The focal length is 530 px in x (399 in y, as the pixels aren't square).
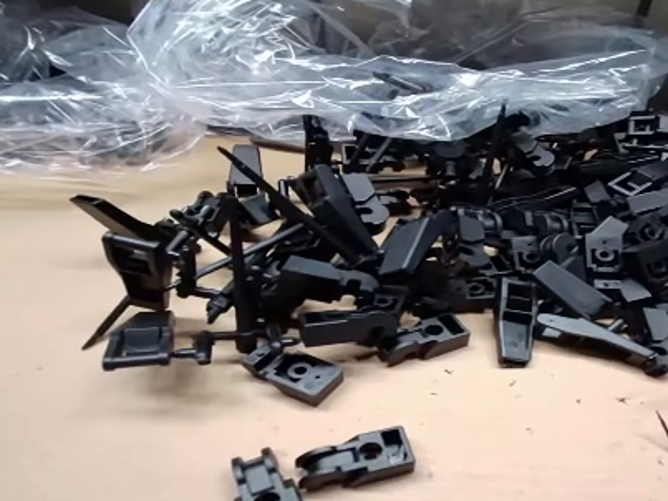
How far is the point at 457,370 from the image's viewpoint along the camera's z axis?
0.728ft

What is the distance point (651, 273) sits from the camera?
22.0 cm

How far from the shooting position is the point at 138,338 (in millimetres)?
223

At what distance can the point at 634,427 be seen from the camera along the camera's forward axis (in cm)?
18.2

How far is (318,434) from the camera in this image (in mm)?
205

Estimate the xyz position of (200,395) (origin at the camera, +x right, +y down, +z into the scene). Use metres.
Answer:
(-0.050, 0.079, 0.231)

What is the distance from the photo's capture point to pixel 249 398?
226mm

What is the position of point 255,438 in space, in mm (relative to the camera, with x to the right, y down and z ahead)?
(-27, 95, 209)

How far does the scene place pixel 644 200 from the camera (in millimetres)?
263

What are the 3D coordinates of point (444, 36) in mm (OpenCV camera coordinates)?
(92, -225, 434)

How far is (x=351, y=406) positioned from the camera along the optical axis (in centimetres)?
21.4

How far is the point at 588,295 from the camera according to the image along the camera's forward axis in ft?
0.72
